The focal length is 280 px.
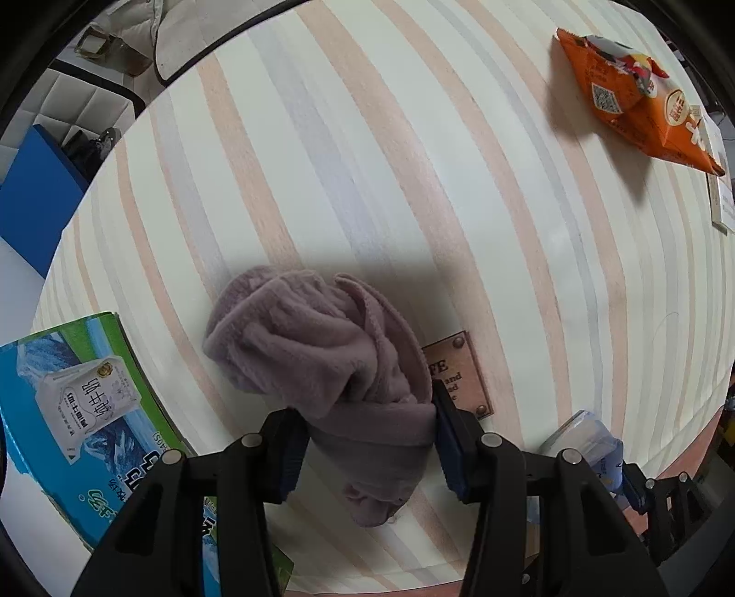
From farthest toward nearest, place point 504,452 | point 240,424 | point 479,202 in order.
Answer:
point 240,424 > point 479,202 > point 504,452

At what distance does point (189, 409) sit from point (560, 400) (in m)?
0.182

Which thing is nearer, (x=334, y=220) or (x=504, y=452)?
(x=504, y=452)

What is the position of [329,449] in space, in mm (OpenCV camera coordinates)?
(-15, 50, 92)

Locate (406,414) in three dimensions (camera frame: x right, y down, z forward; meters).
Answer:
(0.012, 0.034, 0.088)

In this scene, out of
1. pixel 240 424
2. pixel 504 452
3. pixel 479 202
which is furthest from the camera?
pixel 240 424

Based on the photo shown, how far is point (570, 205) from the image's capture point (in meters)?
0.081

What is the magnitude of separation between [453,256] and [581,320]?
6.1cm

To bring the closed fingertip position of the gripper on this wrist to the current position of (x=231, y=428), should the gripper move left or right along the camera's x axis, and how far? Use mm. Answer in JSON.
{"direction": "left", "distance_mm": 69}

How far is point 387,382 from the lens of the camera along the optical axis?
0.285ft

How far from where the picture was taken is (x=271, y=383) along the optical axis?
0.249ft

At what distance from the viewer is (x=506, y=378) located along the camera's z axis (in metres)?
0.099

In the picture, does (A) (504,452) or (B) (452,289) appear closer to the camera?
(A) (504,452)

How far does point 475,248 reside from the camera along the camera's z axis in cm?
8.9

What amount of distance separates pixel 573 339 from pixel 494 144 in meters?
0.081

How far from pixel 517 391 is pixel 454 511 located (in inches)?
3.16

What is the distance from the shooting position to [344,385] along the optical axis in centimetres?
8.1

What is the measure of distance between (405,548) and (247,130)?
0.785 feet

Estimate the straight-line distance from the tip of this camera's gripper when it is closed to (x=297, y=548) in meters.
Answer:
0.145

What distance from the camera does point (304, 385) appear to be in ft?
0.250

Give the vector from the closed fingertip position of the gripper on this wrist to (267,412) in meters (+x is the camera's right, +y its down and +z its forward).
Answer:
(-0.046, 0.010, -0.017)

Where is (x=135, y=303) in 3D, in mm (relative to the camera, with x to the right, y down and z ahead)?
(-123, -4, 109)

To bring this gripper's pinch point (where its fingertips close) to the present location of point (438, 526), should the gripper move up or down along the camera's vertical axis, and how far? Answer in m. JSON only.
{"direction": "down", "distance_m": 0.089}

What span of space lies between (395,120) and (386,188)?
2.6cm

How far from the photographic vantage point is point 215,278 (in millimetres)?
101

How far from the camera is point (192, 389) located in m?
0.116
